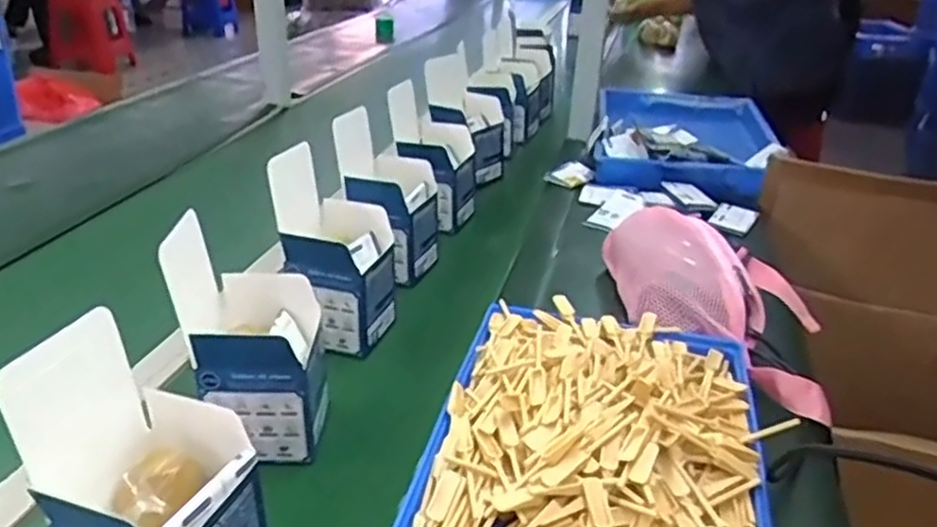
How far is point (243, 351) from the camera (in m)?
0.51
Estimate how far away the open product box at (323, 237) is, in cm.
69.0
